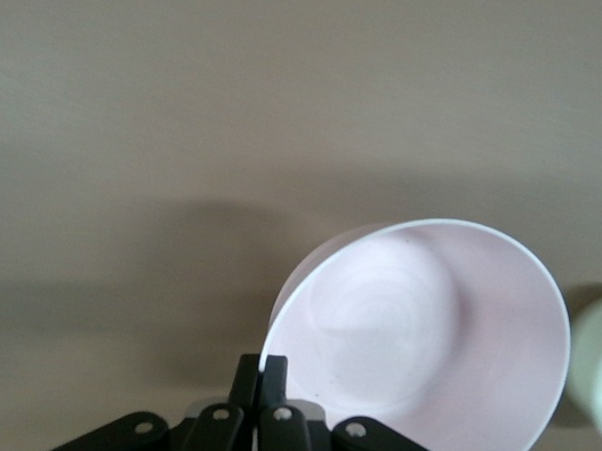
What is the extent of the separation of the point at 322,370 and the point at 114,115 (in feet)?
0.576

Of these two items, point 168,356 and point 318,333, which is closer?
point 318,333

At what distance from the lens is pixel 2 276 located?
0.245 meters

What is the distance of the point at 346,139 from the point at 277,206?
0.192 feet

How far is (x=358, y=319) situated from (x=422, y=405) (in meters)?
0.048

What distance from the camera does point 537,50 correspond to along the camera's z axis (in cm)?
28.6

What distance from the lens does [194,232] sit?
0.861 ft

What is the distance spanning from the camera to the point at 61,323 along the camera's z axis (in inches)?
10.05

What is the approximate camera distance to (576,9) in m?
0.287

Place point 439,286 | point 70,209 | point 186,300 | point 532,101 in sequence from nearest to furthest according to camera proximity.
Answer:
point 439,286 → point 70,209 → point 186,300 → point 532,101

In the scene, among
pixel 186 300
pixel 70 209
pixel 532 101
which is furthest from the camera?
pixel 532 101

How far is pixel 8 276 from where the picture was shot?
0.245m

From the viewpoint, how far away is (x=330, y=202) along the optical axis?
27.6 centimetres

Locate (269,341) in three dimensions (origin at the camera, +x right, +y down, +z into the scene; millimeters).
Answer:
(-11, 40, 151)

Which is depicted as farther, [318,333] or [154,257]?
[154,257]

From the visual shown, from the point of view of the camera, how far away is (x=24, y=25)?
0.747 feet

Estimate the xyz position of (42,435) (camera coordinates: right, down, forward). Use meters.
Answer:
(-0.158, 0.129, 0.263)

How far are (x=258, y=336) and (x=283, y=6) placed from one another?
198mm

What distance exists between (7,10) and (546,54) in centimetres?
31.6

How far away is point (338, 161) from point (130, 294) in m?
0.148

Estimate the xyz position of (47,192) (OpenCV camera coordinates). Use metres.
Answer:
(-0.142, -0.018, 0.243)

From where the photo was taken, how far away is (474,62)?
0.279 metres

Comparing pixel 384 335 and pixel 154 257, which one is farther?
pixel 154 257
